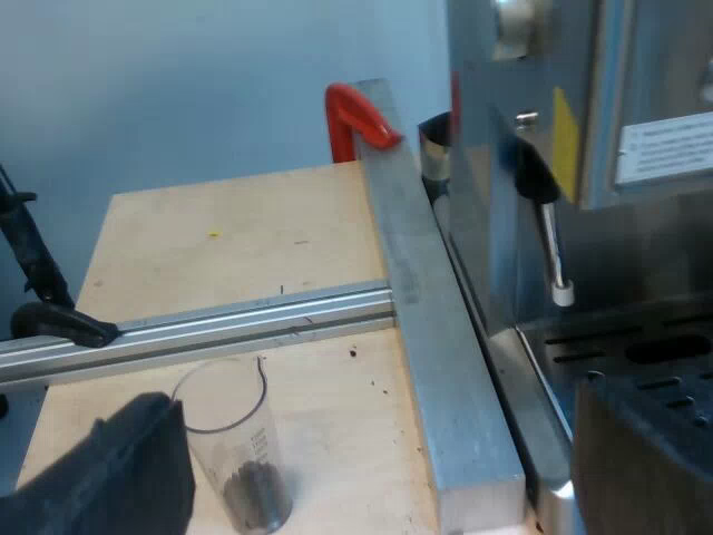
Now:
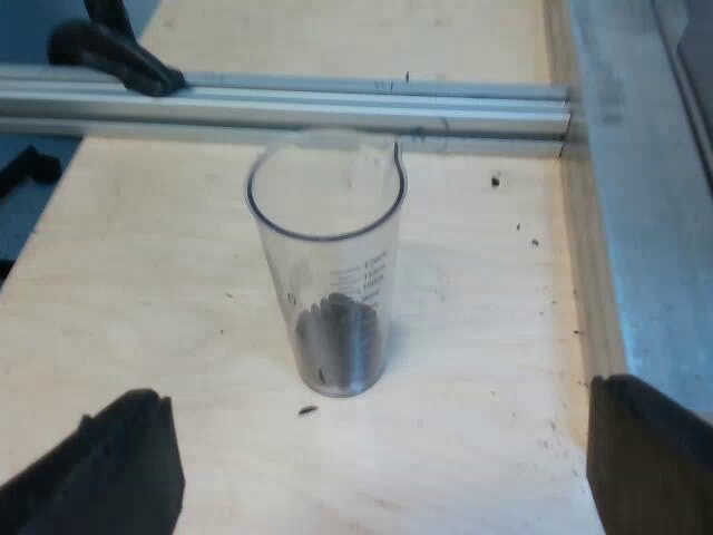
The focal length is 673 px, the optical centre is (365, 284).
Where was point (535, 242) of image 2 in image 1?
[385, 391]
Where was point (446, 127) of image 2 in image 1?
[311, 323]
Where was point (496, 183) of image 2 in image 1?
[353, 354]
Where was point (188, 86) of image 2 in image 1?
[122, 333]
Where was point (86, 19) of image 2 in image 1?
[38, 302]
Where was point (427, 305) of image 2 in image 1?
[316, 454]
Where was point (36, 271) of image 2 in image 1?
hidden
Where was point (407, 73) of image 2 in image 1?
[281, 286]
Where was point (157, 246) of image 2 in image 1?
hidden
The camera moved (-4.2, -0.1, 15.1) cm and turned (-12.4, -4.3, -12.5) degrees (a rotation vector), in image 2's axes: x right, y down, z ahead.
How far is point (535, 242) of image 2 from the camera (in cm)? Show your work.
In image 1: (385, 391)
Lens distortion: small
With the camera's turn undone = (385, 391) rotated by (12.4, 4.3, 12.5) degrees = (427, 253)
Shift in x = 427 - 535 = -108 px
Pixels from centre = 427 - 365 = 62 px
Depth = (focal length * move right - pixels from centre * move ahead) / shift = (673 * (-4.2) - 62 * 15.1) / (-108) = (-2826.6 - 936.2) / (-108) = -3762.8 / (-108) = 34.8 cm
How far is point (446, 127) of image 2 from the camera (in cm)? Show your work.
In image 1: (311, 323)
Lens distortion: small
With the camera's turn undone = (311, 323) rotated by (12.4, 4.3, 12.5) degrees = (370, 170)
Shift in x = 370 - 446 = -76 px
Pixels from centre = 370 - 365 = 5 px
Depth = (focal length * move right - pixels from centre * move ahead) / shift = (673 * (-4.2) - 5 * 15.1) / (-76) = (-2826.6 - 75.5) / (-76) = -2902.1 / (-76) = 38.2 cm
